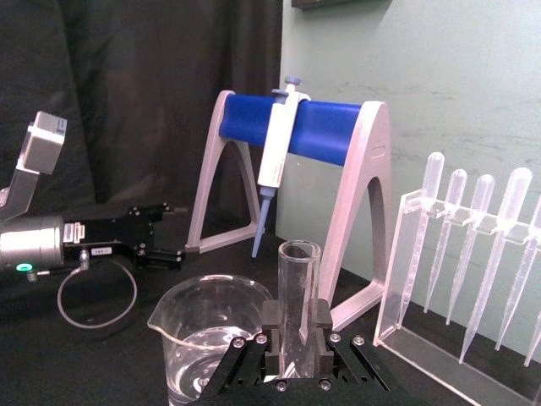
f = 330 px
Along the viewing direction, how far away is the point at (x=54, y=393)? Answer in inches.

12.6 inches.

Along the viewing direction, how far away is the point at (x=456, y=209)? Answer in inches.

12.5 inches.

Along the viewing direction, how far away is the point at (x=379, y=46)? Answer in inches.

28.6 inches.

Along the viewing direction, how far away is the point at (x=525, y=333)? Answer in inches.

25.8 inches.

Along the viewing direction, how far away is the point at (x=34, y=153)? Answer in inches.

11.3 inches.

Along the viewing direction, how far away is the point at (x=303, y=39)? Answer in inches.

34.0 inches.

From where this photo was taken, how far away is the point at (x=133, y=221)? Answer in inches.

16.4 inches.

